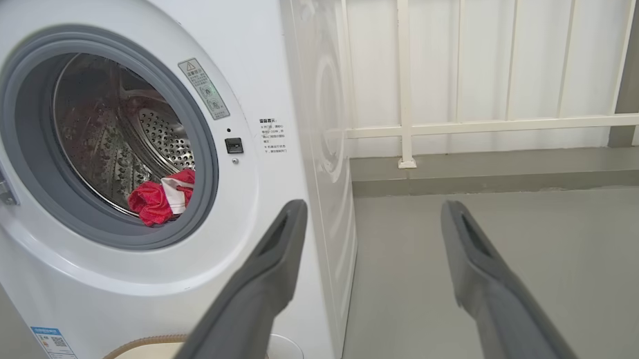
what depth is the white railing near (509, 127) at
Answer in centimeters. 131.4 cm
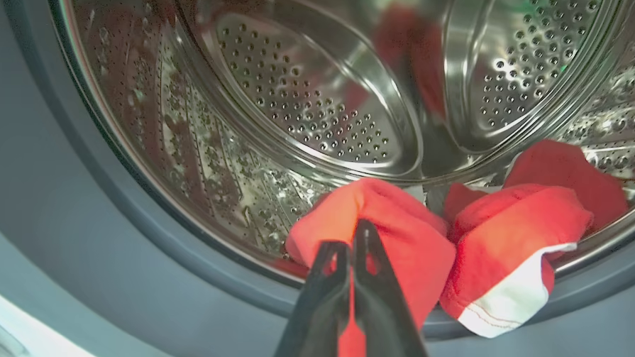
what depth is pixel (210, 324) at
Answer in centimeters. 18.8 cm
